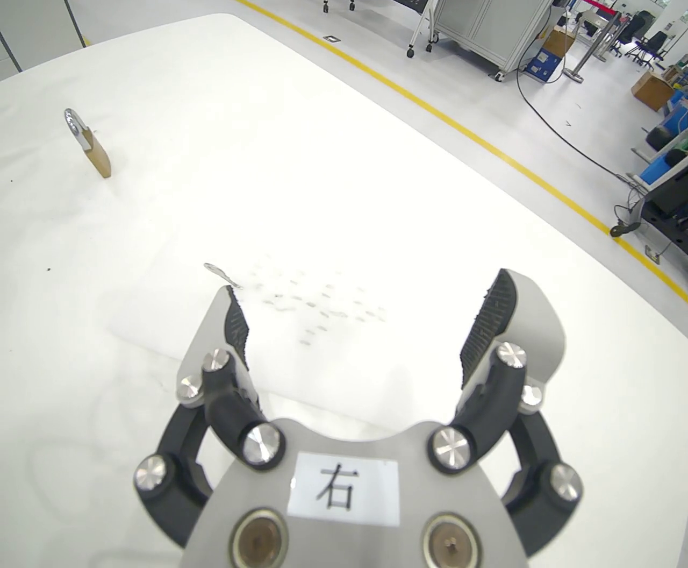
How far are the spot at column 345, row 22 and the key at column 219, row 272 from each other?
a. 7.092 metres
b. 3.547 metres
b.
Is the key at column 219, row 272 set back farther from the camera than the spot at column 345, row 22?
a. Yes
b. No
b.
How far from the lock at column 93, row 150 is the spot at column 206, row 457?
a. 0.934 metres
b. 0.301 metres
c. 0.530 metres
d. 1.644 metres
b.
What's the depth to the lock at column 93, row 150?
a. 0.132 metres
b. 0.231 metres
b.
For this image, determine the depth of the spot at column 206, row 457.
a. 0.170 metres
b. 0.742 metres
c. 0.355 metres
a.
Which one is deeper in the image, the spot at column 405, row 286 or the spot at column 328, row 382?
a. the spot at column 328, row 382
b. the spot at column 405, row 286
b.
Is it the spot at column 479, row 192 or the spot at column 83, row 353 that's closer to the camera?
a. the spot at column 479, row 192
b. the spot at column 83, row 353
b.
